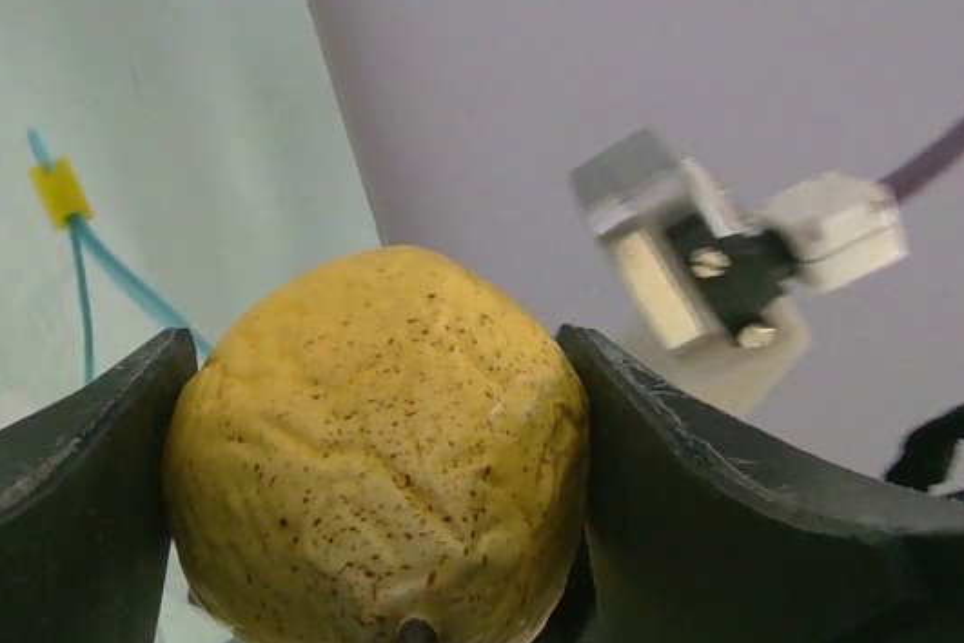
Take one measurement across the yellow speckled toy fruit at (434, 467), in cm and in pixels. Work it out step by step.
Real size ≈ 6.2 cm
Opposite edges: (164, 467), (587, 467)
Size in the image = 587 − 164 = 423 px
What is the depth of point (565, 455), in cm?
11.3
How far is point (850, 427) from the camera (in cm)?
63.1
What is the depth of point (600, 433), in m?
0.12
